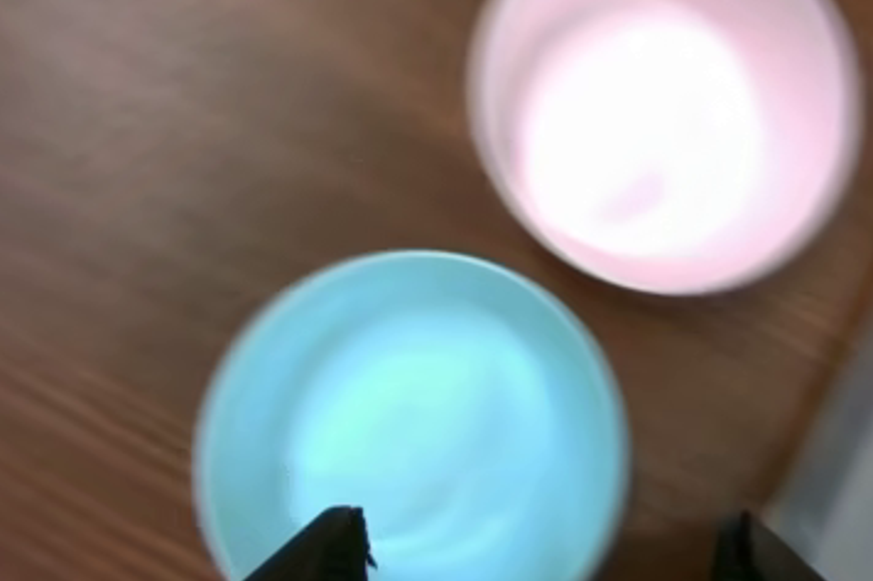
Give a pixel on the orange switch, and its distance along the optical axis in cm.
No orange switch in this image
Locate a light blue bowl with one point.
(410,444)
